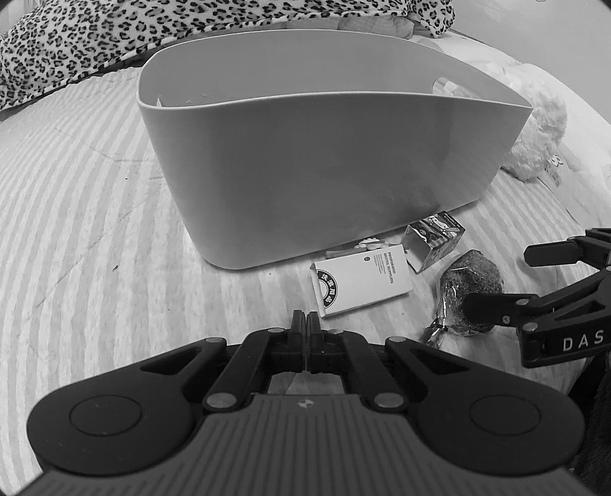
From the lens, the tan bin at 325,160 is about 0.124 meters away.
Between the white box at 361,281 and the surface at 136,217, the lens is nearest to the white box at 361,281.
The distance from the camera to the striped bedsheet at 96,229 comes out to 0.188 meters.
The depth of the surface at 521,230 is 0.235 meters.
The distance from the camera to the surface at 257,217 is 0.140 meters.
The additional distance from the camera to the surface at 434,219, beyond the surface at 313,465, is 0.150 meters.
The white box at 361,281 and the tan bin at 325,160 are 0.074 meters apart.
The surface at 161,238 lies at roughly 0.189 meters from the camera.
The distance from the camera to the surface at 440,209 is 0.210 meters.
